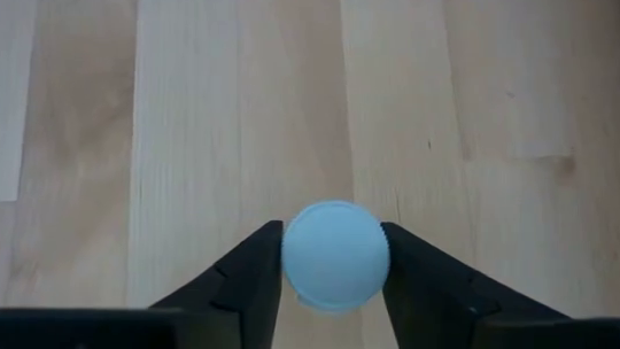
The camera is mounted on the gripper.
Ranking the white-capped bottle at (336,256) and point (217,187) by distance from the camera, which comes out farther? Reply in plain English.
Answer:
point (217,187)
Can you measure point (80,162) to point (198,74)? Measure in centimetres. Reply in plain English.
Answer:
Approximately 6.2 cm.
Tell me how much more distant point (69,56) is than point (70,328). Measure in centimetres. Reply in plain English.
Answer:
Roughly 12.9 cm.
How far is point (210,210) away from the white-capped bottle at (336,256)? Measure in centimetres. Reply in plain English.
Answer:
Just about 7.7 cm.
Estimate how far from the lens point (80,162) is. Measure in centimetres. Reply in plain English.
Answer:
Maybe 15.4 cm.
